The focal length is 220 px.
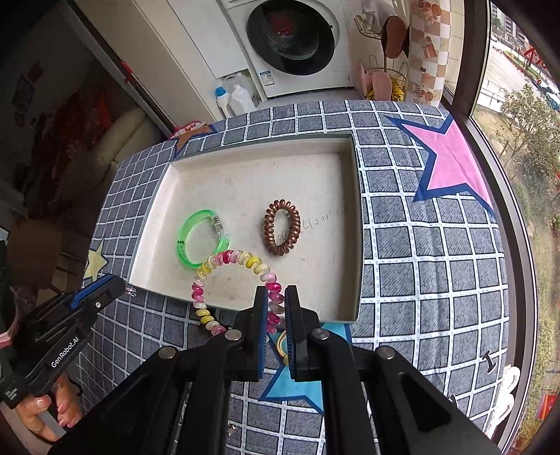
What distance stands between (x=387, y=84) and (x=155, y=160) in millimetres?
1115

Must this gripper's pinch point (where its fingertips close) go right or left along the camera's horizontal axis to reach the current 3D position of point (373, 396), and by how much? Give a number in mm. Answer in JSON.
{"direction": "right", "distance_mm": 31}

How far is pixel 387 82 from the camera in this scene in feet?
2.519

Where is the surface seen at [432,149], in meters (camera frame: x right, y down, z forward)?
(0.221, -0.125, 0.222)

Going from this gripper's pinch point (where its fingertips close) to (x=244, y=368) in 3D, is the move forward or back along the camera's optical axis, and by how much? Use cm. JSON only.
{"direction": "back", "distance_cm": 6.7}

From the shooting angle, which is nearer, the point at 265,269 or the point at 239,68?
the point at 265,269

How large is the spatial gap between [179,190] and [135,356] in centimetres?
27.7

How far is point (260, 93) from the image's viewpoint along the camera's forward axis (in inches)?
47.31

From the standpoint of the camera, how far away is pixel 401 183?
220 mm

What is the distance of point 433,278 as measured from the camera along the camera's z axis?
17.4 centimetres

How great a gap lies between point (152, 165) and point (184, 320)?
34.0cm

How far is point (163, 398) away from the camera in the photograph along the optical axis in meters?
0.044

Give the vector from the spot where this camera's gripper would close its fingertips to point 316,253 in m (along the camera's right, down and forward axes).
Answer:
(0.043, -0.021, 0.091)

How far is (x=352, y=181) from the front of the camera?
23.6 cm

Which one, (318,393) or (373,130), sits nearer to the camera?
(318,393)

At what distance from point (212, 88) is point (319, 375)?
4.703 feet

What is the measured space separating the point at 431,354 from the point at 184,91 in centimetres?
129.9

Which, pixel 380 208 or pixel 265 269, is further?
pixel 380 208

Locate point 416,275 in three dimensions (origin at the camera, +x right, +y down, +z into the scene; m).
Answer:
(0.143, 0.037, 0.180)

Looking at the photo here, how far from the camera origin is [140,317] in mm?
262

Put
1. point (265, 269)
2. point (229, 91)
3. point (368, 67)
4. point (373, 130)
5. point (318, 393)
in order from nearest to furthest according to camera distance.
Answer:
1. point (265, 269)
2. point (318, 393)
3. point (373, 130)
4. point (368, 67)
5. point (229, 91)

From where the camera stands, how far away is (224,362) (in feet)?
0.198

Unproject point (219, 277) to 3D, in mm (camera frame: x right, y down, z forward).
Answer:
(-64, 44, 243)

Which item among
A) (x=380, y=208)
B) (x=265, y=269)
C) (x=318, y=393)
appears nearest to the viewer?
(x=265, y=269)

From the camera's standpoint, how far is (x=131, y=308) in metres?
0.274

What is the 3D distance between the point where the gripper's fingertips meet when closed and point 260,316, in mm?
41

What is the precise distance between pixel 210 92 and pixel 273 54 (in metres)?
0.433
